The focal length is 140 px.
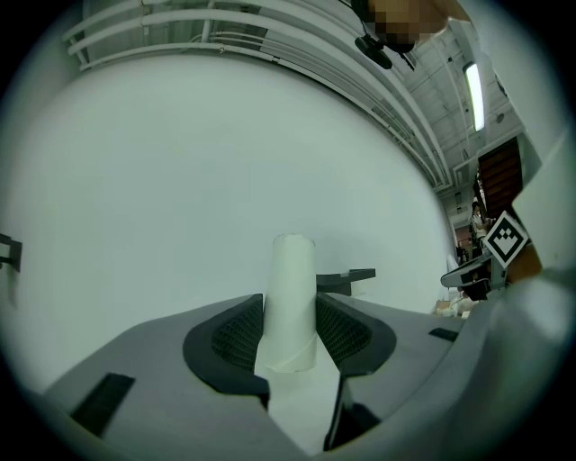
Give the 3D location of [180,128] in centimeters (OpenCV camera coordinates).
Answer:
(-31.4, -29.3, 27.7)

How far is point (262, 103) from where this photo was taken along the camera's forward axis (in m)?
0.452

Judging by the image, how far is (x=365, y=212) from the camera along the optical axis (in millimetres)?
498

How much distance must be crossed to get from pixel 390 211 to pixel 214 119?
33.89 inches

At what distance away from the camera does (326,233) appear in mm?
379

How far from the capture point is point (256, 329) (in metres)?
0.079

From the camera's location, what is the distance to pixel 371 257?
1.465 ft

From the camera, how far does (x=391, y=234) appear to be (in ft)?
1.823

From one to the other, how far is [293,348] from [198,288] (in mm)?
224

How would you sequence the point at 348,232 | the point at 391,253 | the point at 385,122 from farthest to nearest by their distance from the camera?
the point at 385,122 → the point at 391,253 → the point at 348,232

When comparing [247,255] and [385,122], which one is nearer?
[247,255]

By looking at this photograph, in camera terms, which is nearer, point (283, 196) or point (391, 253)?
point (283, 196)

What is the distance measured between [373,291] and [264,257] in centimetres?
40.5

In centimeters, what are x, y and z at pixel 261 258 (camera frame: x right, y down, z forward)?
(-5.8, 6.5, 28.4)

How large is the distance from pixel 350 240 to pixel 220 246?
375 millimetres

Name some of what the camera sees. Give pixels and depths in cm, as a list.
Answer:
- pale tube (292, 302): 9.1 cm

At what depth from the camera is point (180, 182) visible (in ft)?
0.809

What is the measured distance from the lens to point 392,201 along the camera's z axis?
67.1cm
